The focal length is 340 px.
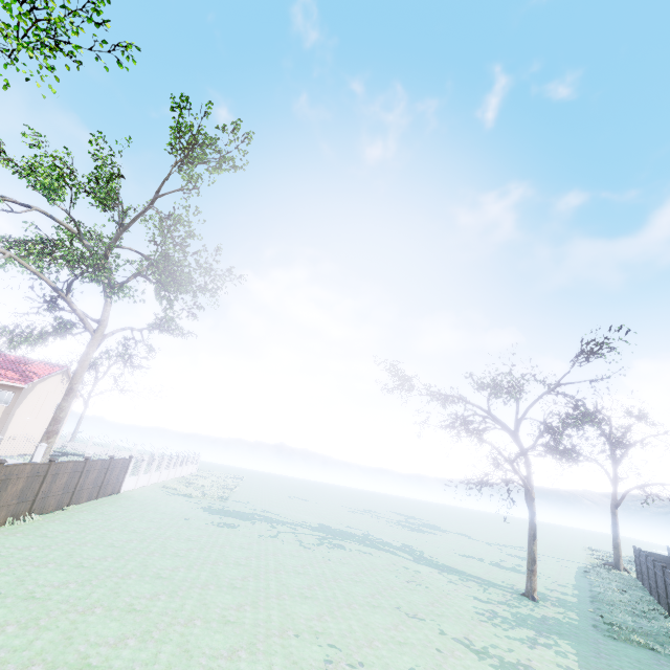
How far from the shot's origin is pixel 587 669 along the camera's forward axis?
10.5 m

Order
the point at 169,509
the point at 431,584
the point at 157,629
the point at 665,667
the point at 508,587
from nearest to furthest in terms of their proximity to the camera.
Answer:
1. the point at 157,629
2. the point at 665,667
3. the point at 431,584
4. the point at 508,587
5. the point at 169,509

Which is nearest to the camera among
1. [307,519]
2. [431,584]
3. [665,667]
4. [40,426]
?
[665,667]

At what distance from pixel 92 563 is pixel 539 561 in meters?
34.0

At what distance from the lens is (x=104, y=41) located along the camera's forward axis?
45.1 ft

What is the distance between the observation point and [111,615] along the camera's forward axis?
8.60 metres

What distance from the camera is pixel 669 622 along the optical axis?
56.2ft

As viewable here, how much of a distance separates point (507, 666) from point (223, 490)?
107ft

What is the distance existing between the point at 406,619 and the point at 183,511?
1655cm

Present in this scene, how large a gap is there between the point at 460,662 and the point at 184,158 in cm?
3713

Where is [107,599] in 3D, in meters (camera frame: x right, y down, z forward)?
(-6.34, 7.36, 9.33)

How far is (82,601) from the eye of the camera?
898cm

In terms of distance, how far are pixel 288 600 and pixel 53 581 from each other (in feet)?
23.2

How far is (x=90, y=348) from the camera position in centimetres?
3117

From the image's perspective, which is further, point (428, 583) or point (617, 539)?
point (617, 539)

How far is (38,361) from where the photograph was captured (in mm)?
38625

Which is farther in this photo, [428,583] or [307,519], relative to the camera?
[307,519]

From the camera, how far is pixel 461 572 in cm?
2052

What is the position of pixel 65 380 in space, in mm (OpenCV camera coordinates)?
(-32188, 5438, 40000)

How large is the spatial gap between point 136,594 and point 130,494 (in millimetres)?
17358

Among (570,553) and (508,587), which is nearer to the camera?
(508,587)

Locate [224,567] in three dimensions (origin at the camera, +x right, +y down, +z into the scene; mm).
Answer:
(-4402, 9284, 13352)

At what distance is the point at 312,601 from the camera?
11727 millimetres
